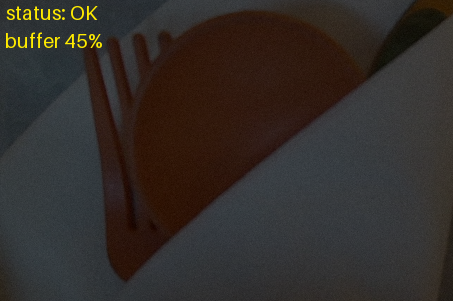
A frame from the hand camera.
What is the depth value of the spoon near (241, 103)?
I'd say 0.077 metres.
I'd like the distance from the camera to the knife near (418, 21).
Approximately 0.080 metres.
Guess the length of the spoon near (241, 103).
Looks like 0.040 metres.
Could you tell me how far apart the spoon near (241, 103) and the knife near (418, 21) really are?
About 0.037 metres, straight-line.
